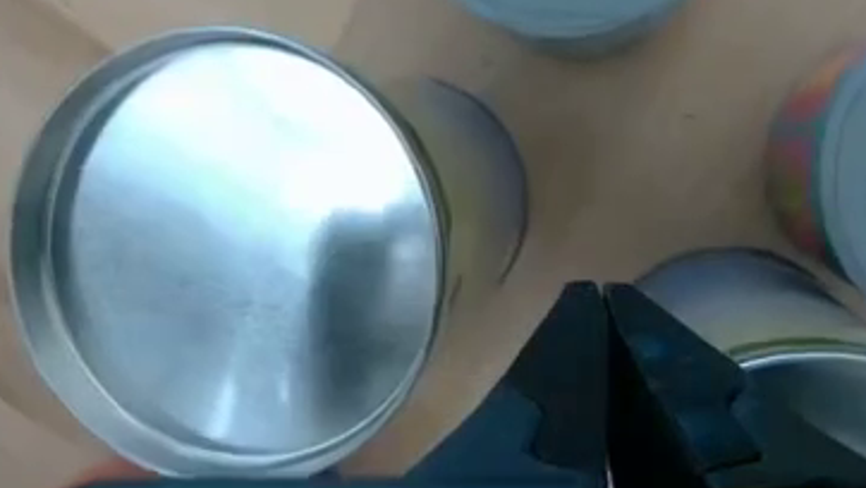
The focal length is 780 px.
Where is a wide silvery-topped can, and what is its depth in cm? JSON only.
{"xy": [269, 209], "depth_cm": 11.2}
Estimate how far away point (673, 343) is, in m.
0.085
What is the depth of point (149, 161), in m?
0.115
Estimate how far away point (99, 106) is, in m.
0.114
